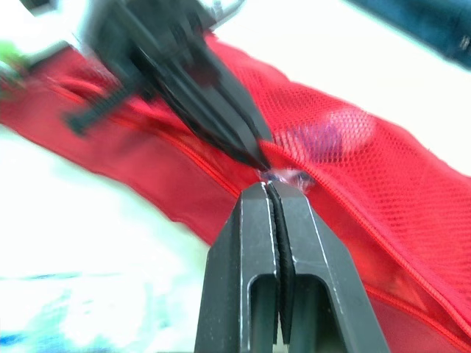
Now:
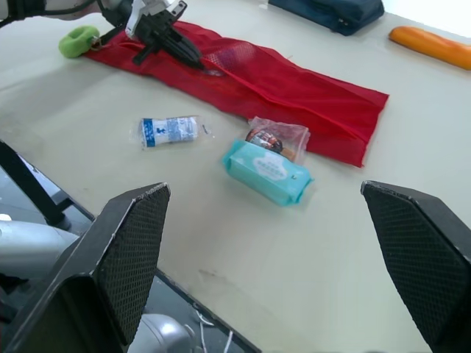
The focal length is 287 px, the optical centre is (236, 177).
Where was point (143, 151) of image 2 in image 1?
out of view
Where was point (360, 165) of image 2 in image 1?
out of view
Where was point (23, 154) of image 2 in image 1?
out of view
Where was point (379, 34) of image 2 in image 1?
out of view
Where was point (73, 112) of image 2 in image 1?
out of view
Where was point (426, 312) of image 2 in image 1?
on the gripper
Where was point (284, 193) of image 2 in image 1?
out of view
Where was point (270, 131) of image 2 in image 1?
out of view
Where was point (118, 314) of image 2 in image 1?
on the gripper
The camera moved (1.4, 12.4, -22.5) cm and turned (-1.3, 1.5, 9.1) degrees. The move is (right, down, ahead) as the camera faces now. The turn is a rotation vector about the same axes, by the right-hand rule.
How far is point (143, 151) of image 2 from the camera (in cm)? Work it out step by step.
Match in image 1: out of view, so can't triangulate
Depth by eye ≈ 34.2 cm
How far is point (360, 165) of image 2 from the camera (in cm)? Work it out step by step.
Match in image 1: out of view, so can't triangulate
Depth by eye ≈ 33.7 cm
